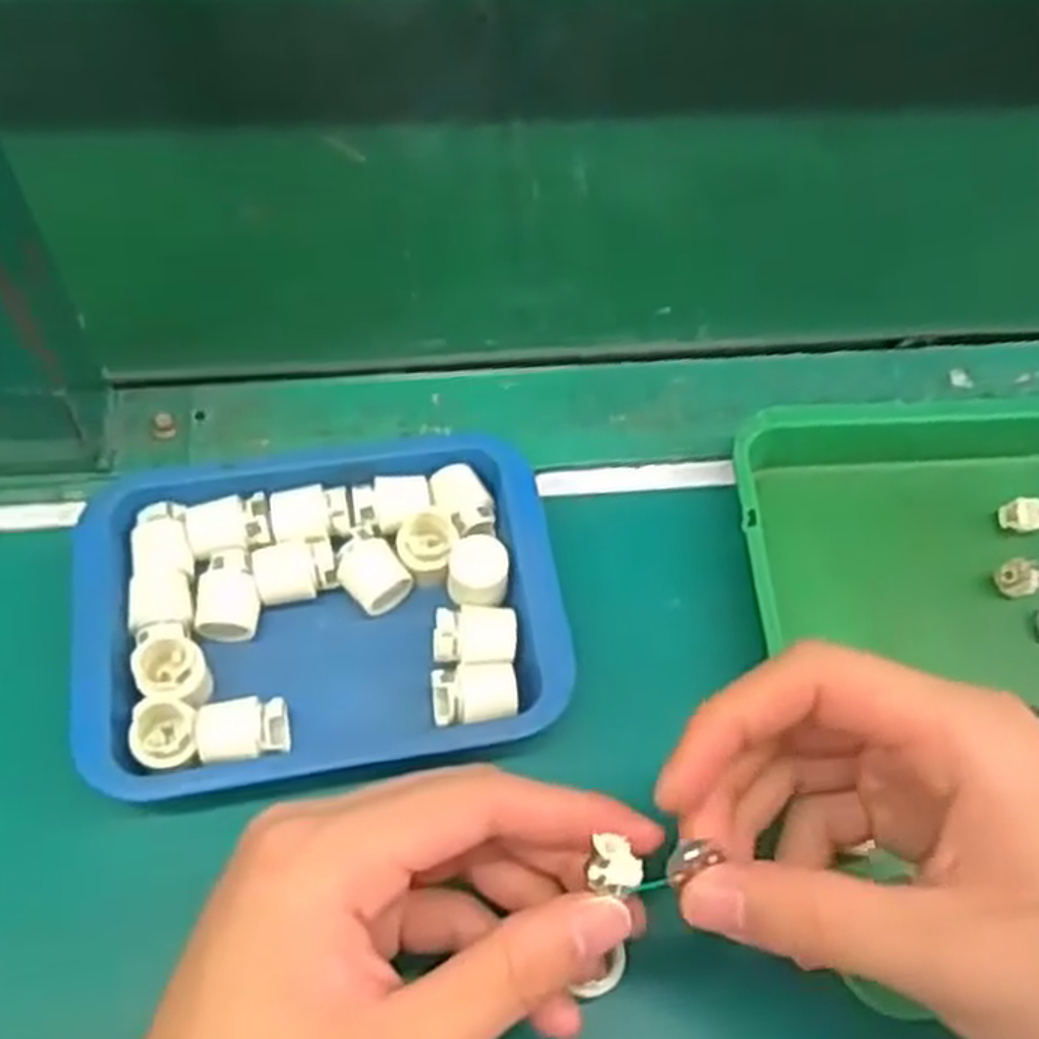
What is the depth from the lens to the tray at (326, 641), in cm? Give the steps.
Opposite edges: (70, 651), (559, 578)
Physical span parallel to the image plane ≈ 17.1 cm
Apparent span = √((559 − 70)² + (651 − 578)²) = 494 px
Focal length ≈ 1110 px
Depth = focal length × physical span / apparent span = 1110 × 17.1 / 494 = 38.4 cm
